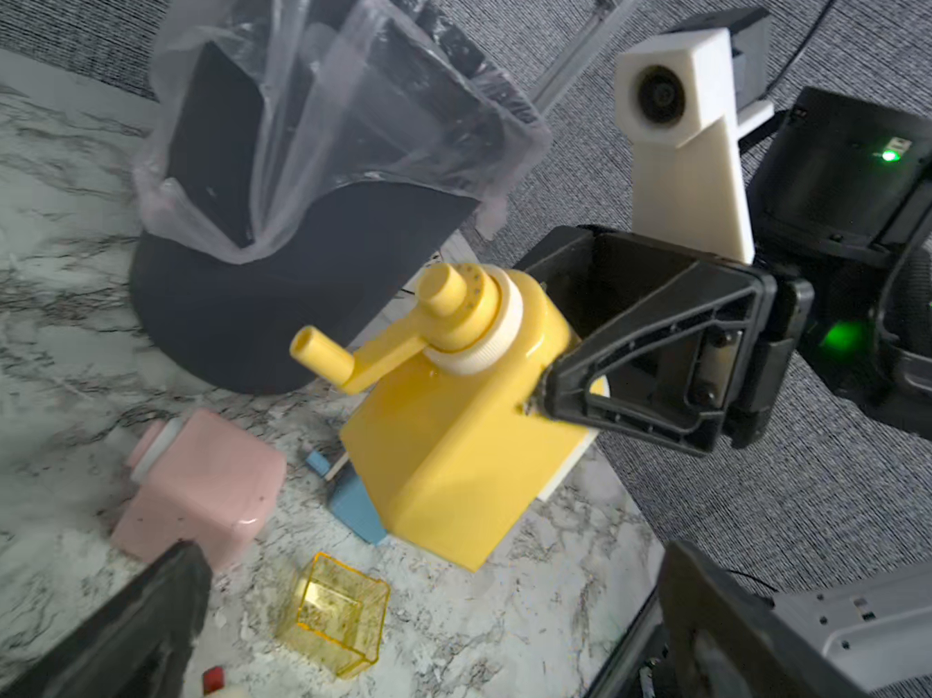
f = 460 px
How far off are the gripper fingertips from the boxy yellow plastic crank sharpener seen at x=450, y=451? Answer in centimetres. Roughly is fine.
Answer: about 5 cm
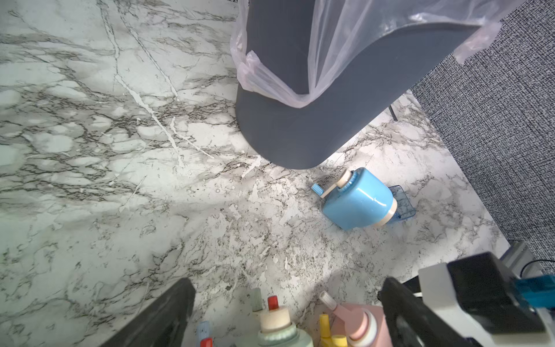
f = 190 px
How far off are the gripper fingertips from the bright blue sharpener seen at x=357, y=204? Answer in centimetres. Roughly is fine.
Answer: about 18 cm
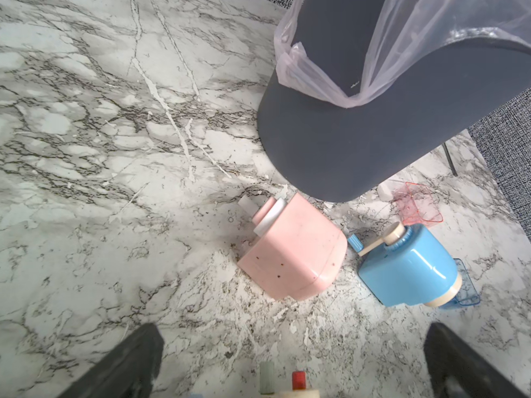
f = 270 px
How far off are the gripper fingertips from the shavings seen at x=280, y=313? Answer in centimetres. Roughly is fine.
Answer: about 16 cm
